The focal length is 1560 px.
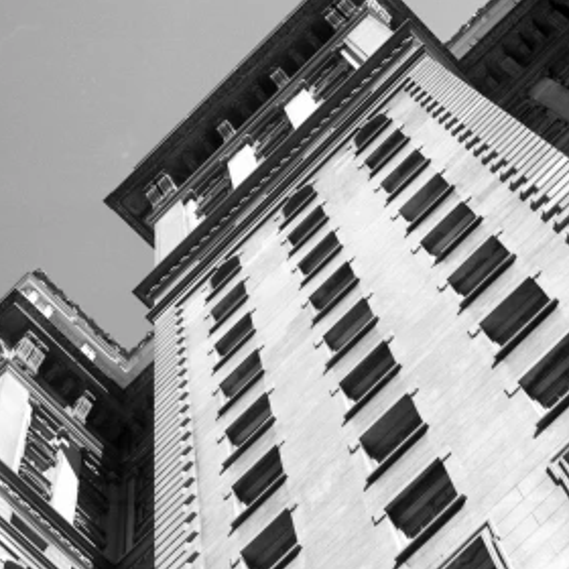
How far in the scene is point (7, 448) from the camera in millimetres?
61813

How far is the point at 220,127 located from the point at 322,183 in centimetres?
2017

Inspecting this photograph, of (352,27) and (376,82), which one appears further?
(352,27)

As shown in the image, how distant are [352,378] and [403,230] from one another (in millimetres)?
7482

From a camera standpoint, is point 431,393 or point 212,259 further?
point 212,259

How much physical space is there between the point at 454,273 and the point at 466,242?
1.66 meters

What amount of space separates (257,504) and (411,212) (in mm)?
11728

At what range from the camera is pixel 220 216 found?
62.4 metres

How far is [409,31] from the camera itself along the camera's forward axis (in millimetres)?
63252

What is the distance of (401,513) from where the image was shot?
102 feet

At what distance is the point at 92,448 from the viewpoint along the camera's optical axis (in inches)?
2712

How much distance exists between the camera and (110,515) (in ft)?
213

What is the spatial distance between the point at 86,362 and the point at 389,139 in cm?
2560

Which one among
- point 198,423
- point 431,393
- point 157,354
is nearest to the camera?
point 431,393

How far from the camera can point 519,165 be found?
41.0 metres

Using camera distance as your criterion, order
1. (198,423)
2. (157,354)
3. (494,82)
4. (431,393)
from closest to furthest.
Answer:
1. (431,393)
2. (198,423)
3. (157,354)
4. (494,82)

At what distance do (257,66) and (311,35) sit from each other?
3.10m

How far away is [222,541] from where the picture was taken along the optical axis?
37.3 metres

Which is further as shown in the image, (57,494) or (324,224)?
(57,494)

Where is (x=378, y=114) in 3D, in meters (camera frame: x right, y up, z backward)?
(3.49, 6.26, -57.67)

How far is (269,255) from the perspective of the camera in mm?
54477

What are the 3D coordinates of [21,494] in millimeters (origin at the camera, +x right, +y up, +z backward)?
(-9545, -7643, -57328)

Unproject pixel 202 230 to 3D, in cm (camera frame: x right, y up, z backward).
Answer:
(-327, 214, -6257)
